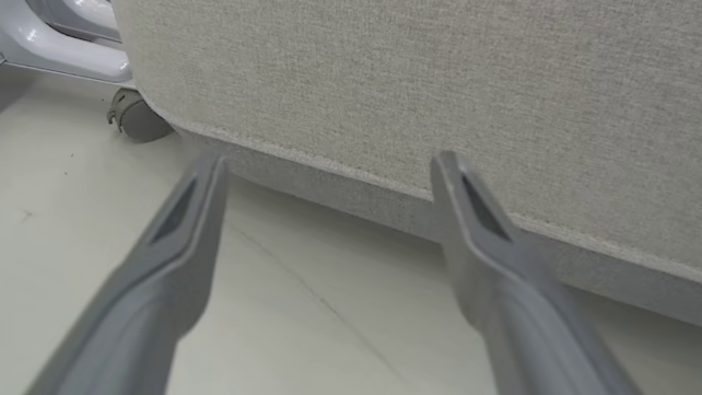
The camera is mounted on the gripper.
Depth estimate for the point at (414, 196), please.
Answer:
33.5 cm
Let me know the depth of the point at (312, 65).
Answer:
28.9 cm
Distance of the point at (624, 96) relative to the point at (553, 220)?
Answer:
8.9 cm
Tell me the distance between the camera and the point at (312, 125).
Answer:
32.3 cm
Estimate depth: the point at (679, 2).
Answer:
20.0 cm
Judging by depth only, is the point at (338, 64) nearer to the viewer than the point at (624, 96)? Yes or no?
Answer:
no
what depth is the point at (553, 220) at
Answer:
30.1 cm
